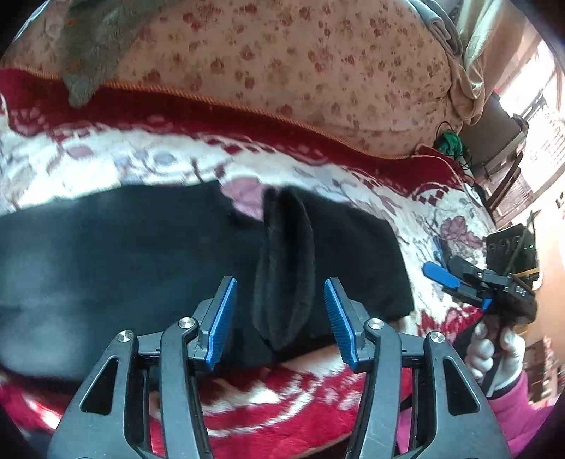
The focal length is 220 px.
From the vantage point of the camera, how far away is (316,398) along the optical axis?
150mm

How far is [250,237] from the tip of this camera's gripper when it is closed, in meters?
0.06

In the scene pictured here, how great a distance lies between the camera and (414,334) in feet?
0.75

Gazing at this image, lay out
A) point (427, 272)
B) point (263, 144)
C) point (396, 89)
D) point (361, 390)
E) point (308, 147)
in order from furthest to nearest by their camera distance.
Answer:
point (396, 89)
point (308, 147)
point (263, 144)
point (427, 272)
point (361, 390)

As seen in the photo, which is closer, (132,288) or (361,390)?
(132,288)

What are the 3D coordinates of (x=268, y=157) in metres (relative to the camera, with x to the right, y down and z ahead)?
(-0.017, -0.109, 0.309)

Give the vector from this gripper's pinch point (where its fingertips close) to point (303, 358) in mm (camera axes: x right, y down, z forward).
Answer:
(21, 75, 33)

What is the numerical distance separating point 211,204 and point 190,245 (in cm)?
4.5

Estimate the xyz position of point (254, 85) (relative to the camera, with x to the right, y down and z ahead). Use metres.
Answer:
(-0.046, -0.268, 0.332)

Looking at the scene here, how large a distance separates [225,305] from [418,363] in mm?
88

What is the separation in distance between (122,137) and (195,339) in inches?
11.06

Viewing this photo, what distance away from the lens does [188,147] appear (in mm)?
252

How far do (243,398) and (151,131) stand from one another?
32.6 cm

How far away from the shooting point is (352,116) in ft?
1.43

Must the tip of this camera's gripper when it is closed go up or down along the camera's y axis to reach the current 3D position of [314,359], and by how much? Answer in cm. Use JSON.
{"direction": "down", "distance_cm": 7.8}

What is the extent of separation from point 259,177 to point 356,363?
0.24 meters

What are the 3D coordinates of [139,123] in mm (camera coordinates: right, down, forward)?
(-210, -161, 246)

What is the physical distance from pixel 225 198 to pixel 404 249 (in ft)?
0.94

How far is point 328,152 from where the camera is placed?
420 millimetres

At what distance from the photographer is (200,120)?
30.8 centimetres

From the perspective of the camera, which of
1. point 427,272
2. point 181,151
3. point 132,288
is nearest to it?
point 132,288

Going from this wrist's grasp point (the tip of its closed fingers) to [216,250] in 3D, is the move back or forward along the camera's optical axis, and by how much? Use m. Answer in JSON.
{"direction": "forward", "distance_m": 0.028}

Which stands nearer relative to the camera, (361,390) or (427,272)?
(361,390)

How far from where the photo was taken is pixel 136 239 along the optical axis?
13.6 cm

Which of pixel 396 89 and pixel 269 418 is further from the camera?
pixel 396 89

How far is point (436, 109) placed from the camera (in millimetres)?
526

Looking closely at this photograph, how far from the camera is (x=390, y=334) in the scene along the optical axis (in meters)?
0.07
